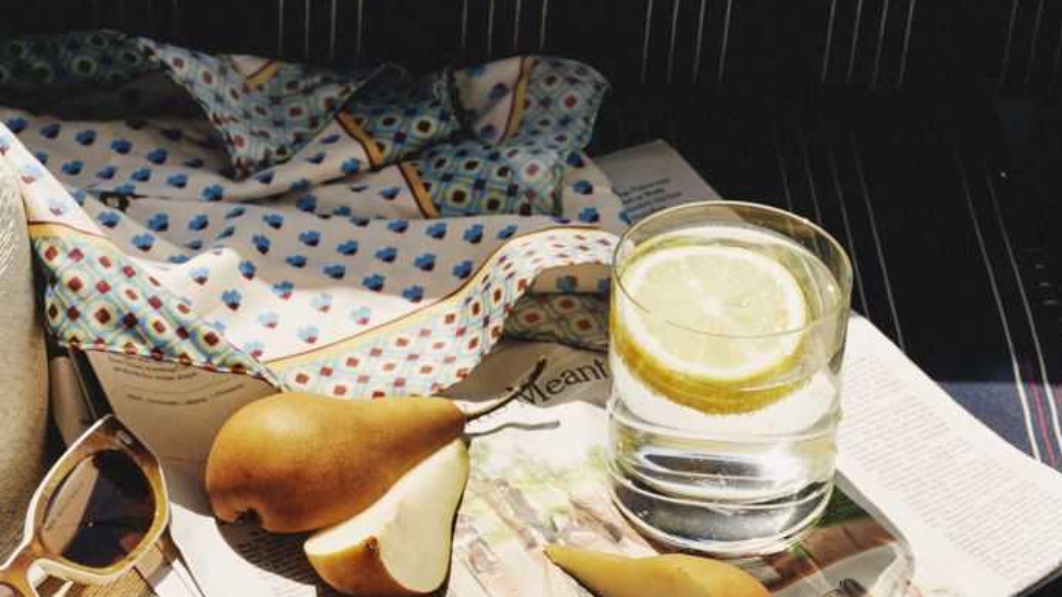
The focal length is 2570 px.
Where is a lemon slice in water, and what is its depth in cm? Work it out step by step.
Location: (711, 323)
Endpoints: (617, 295), (800, 350)
Span in pixels = √((800 - 617)² + (350 - 295)²) = 191 px
Actual span ≈ 6.3 cm
Depth = focal length · actual span / span in pixels = 2570 · 6.3 / 191 = 84.8 cm
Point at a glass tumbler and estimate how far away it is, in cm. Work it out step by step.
Location: (725, 374)
Endpoints: (717, 554), (736, 202)
Span in pixels = √((736 - 717)² + (554 - 202)²) = 353 px
Actual span ≈ 11.8 cm
Depth = focal length · actual span / span in pixels = 2570 · 11.8 / 353 = 85.9 cm
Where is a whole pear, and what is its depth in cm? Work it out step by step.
Location: (329, 454)
Endpoints: (207, 488), (543, 366)
Span in pixels = √((543 - 207)² + (488 - 366)²) = 357 px
Actual span ≈ 12.0 cm
Depth = focal length · actual span / span in pixels = 2570 · 12.0 / 357 = 86.4 cm
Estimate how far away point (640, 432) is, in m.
0.868
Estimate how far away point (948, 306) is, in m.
1.012
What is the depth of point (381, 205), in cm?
102.7
